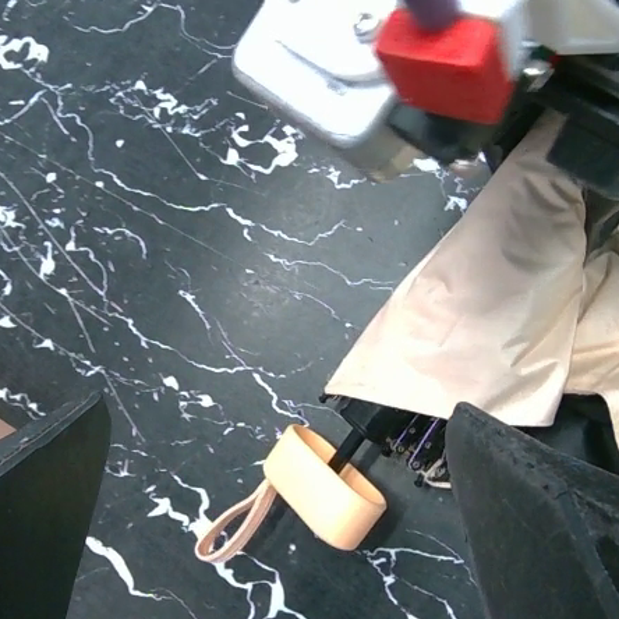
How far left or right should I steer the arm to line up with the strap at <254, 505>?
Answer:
Left 0.4 inches.
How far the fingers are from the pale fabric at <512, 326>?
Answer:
4.2 inches.
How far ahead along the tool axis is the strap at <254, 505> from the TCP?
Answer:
1.4 inches.
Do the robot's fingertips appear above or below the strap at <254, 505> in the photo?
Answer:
Above.
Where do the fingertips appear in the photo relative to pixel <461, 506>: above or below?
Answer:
Above.
